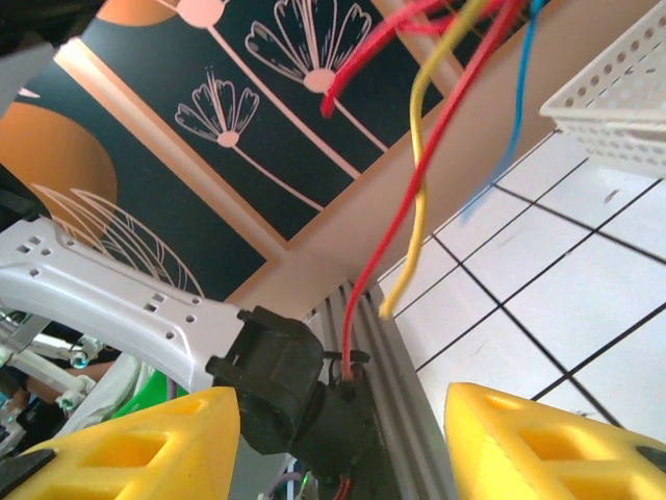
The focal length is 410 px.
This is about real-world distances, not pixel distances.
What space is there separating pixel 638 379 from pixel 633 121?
17.7 centimetres

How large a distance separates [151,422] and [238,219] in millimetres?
551

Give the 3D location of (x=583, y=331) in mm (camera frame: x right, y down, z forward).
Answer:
(177, 54, 287)

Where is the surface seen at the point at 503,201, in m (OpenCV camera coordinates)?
(0.203, -0.063, 0.487)

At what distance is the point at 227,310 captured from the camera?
32.2cm

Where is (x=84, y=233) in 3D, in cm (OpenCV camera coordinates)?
(-36.2, -3.0, 59.5)

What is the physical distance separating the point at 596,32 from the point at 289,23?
41.2cm

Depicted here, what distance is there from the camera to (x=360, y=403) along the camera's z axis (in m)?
0.401

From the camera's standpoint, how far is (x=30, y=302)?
293 millimetres

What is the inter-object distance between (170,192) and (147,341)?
0.345 m

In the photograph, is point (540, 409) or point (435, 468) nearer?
point (540, 409)

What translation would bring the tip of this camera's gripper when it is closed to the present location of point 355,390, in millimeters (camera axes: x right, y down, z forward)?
(21, 105, 331)

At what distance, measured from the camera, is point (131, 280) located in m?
0.316

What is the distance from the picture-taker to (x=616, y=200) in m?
0.354

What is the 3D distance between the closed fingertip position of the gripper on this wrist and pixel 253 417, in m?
0.208

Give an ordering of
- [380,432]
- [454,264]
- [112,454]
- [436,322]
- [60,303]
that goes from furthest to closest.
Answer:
[454,264] > [436,322] > [380,432] > [60,303] > [112,454]

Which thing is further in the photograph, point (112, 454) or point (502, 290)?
point (502, 290)

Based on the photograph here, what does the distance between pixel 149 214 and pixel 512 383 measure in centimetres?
51.8

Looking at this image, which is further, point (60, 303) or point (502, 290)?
point (502, 290)

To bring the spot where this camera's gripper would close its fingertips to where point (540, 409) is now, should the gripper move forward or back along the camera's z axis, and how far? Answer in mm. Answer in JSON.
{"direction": "back", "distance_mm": 18}

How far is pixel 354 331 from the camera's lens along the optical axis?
520 mm

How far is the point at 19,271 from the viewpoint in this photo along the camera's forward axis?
28.9 cm

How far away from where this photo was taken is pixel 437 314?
423 mm

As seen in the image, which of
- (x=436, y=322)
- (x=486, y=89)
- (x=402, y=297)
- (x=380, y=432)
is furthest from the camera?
(x=486, y=89)

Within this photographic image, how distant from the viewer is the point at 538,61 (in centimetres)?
55.8

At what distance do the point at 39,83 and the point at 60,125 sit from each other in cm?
5.4

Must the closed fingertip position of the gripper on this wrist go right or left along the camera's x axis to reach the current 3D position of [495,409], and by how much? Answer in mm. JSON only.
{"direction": "right", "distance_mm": 28}
